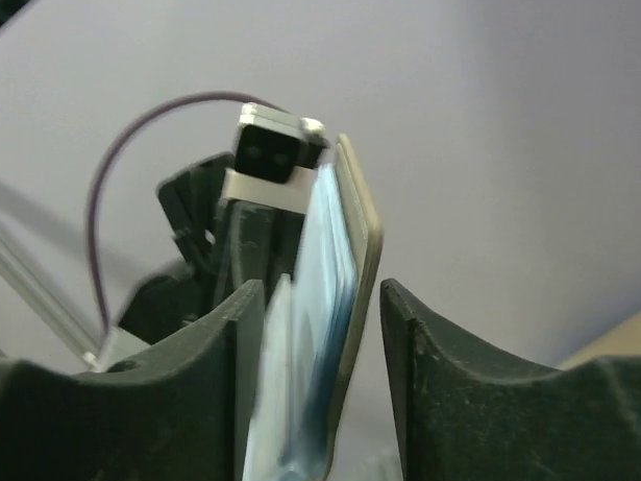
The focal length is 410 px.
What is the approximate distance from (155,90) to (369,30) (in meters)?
0.326

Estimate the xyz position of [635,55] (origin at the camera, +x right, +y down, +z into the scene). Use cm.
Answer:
(45.1, -26.5, 57.7)

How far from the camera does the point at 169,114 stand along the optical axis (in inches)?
24.12

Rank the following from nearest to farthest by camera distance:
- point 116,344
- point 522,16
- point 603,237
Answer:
point 116,344 < point 522,16 < point 603,237

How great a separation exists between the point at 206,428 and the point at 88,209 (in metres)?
0.679

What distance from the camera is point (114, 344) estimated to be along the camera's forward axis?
331mm

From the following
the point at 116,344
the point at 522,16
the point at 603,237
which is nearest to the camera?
the point at 116,344

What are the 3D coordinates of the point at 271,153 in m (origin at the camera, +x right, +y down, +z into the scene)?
(-0.031, -0.055, 0.259)

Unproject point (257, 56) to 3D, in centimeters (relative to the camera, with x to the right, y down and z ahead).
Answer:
(-9.1, -26.7, 59.5)

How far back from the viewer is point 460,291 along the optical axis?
0.653 m

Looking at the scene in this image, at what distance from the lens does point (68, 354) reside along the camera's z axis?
75.0 cm

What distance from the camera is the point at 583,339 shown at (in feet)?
2.134

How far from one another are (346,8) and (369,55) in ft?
0.233

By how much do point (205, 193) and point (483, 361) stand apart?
0.915 feet

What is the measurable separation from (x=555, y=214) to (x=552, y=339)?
0.205 meters

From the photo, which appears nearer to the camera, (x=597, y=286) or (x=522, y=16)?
(x=522, y=16)

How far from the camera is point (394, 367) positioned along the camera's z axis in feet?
0.390

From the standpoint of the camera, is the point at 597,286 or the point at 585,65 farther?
the point at 597,286

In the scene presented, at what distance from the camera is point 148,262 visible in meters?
0.661

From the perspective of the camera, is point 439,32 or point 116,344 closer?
point 116,344

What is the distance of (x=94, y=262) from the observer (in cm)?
66.6

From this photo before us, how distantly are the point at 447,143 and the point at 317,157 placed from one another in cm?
40.7

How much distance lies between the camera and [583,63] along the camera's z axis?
58.2cm
